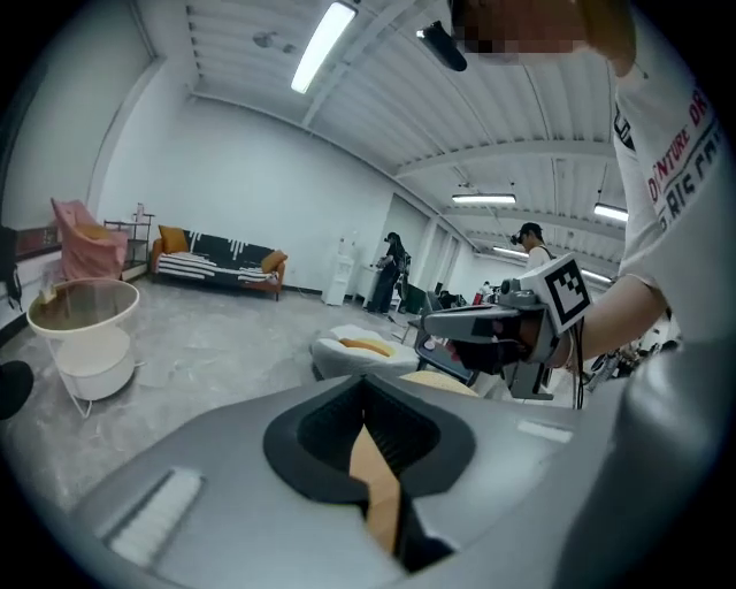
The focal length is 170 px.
* **the surface at (395, 147) or the surface at (412, 290) in front:** the surface at (395, 147)
* **which nearer the surface at (294, 194) or the surface at (315, 322):** the surface at (315, 322)
* **larger camera distance the surface at (298, 221) or the surface at (215, 307):** the surface at (298, 221)
* **estimated 3D distance, the surface at (232, 315) to the surface at (412, 290):** 3.4 m
* **the surface at (232, 315) range from camera:** 1.5 m
